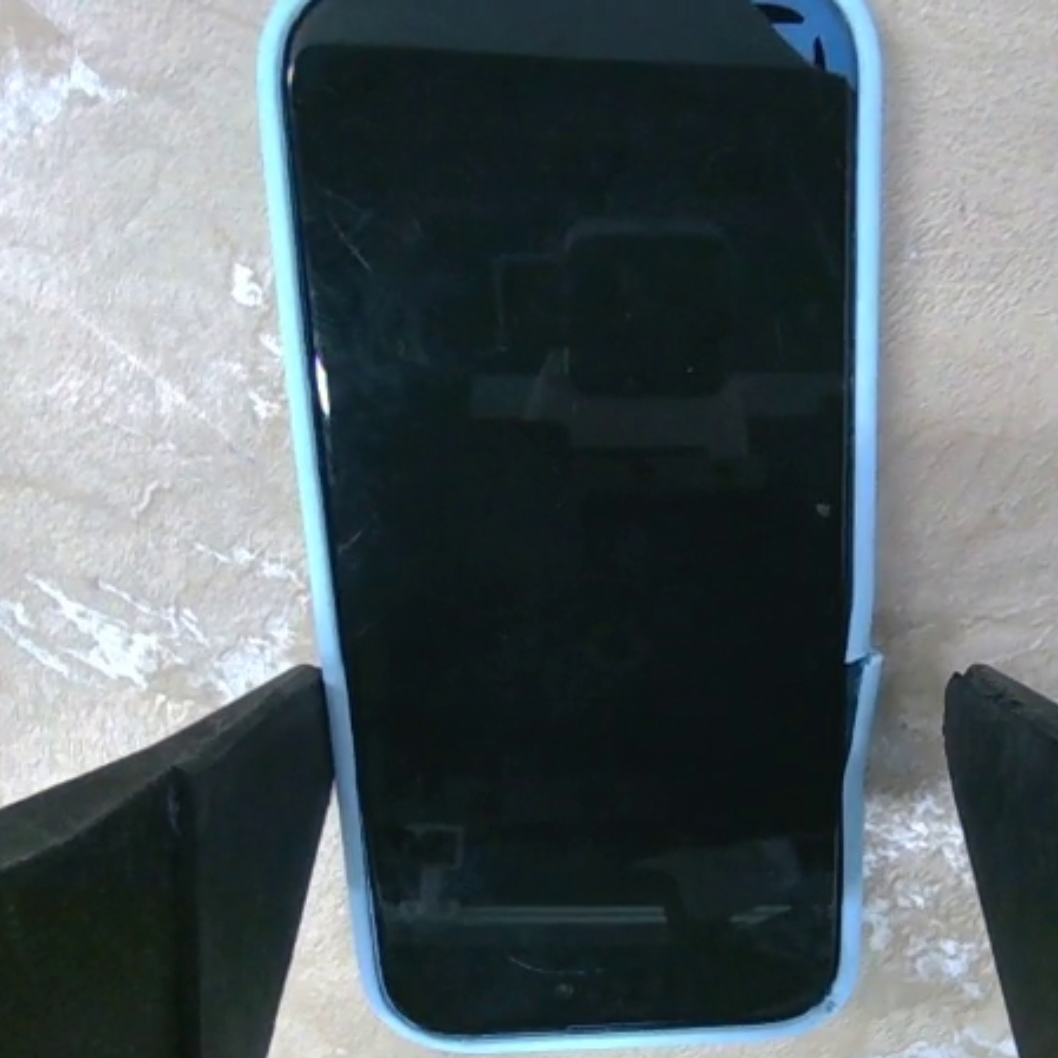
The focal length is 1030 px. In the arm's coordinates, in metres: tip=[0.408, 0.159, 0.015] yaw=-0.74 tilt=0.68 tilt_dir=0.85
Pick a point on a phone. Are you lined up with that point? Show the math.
Phone: pixel (578, 521)
Spot straight below the gripper: (642, 686)
Offset right in the image ≈ -0.008 m
Offset up in the image ≈ 0.025 m
Image right, in the arm's axes = (cos(yaw), sin(yaw)) = (cos(-0.74), sin(-0.74)) = (0.738, -0.674)
Image up, in the arm's axes = (-sin(yaw), cos(yaw)) = (0.674, 0.738)
Move = offset right × image right + offset up × image up = -0.008 × (0.738, -0.674) + 0.025 × (0.674, 0.738) = (0.011, 0.024) m
New position = tip + move = (0.408, 0.159) + (0.011, 0.024) = (0.419, 0.183) m
Length of the move = √(0.011² + 0.024²) = 0.026 m
Lined up (within 0.02 m)? 0.026 ≥ 0.02, so no
